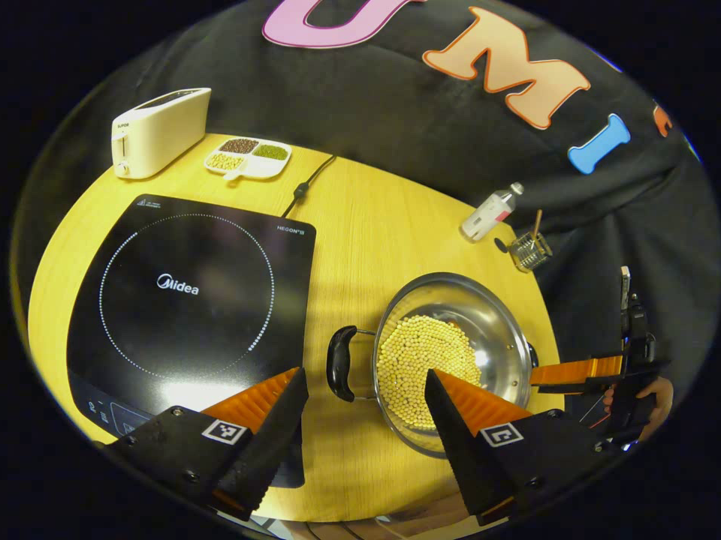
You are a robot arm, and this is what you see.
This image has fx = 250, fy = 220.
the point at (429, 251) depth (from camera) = 42.8 cm
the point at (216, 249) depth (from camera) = 22.3 cm
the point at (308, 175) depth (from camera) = 43.5 cm
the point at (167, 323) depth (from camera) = 16.0 cm
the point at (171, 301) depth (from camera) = 17.2 cm
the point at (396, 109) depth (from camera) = 38.1 cm
